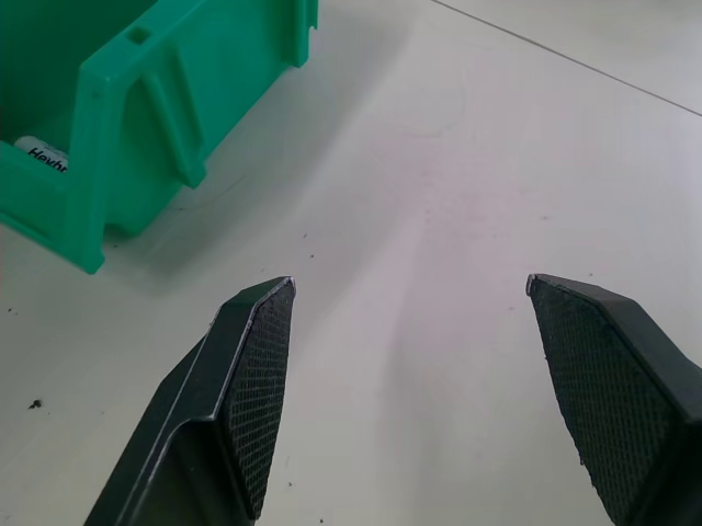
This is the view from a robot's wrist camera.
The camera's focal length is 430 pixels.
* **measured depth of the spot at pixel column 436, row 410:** 157 mm
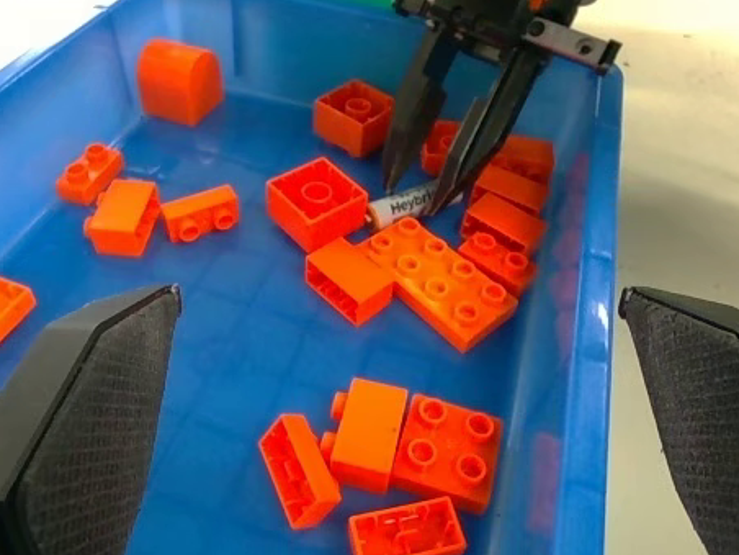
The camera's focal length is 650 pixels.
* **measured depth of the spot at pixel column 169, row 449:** 202 mm
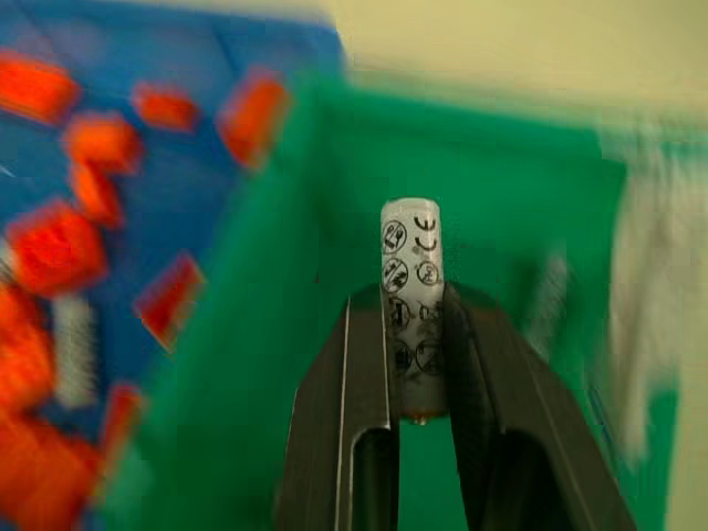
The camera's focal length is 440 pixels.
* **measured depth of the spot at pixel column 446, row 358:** 80 mm
